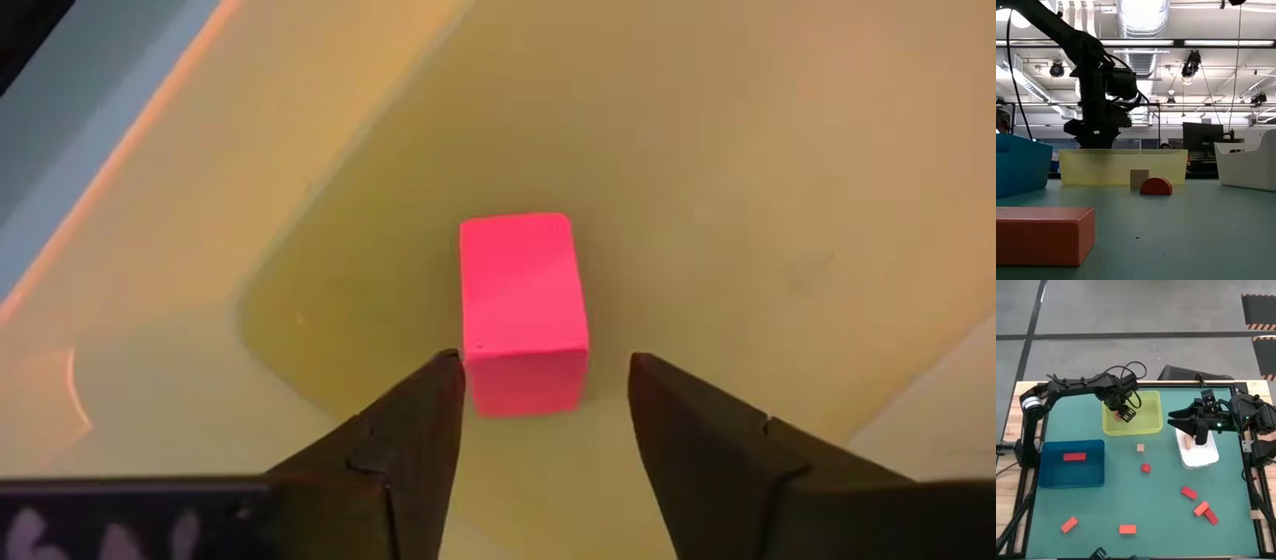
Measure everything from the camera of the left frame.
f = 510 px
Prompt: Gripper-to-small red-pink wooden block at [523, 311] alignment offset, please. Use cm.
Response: 0.5 cm left and 1.0 cm up to line up with the small red-pink wooden block at [523, 311].

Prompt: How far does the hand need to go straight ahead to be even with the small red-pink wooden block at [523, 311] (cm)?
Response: The small red-pink wooden block at [523, 311] is 1.0 cm ahead.

